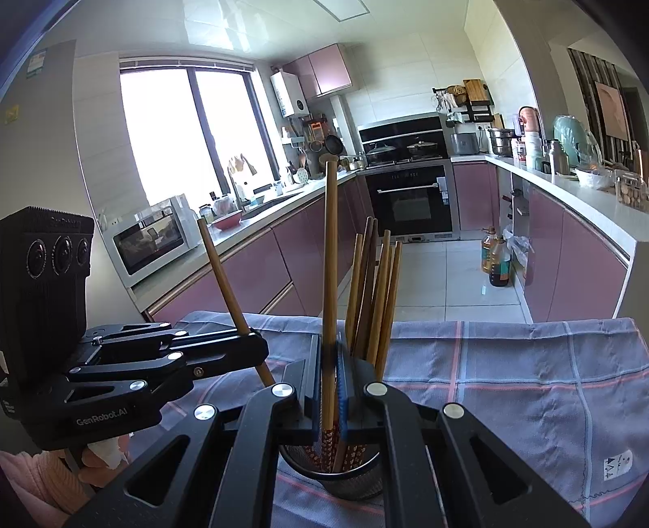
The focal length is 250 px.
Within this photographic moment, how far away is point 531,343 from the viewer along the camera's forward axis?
0.747 ft

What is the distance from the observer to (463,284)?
61.61 inches

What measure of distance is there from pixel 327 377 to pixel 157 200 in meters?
1.601

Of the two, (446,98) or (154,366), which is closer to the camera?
(154,366)

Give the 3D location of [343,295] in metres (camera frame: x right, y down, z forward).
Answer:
(0.127, 0.104, 1.846)

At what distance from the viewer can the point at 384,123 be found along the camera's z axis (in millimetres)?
2175

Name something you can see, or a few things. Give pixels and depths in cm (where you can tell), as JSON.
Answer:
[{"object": "blue checked cloth", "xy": [507, 386], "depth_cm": 20.1}, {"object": "white label", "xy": [617, 463]}, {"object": "dark mesh utensil holder", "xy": [341, 475]}, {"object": "oven", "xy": [410, 203], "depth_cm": 214.8}]

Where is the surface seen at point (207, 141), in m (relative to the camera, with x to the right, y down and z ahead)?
(-0.899, -1.058, 1.522)

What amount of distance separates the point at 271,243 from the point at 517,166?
1408 mm

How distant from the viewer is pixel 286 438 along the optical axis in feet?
0.216

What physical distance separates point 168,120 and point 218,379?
177.2cm

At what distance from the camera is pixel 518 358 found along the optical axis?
0.222 m

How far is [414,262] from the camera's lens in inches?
79.49

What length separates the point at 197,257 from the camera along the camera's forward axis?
0.812 meters

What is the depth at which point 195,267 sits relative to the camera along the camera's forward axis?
0.804m

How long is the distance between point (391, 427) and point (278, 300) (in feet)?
3.876

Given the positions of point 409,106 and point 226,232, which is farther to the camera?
point 409,106

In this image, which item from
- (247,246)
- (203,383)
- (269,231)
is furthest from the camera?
(269,231)
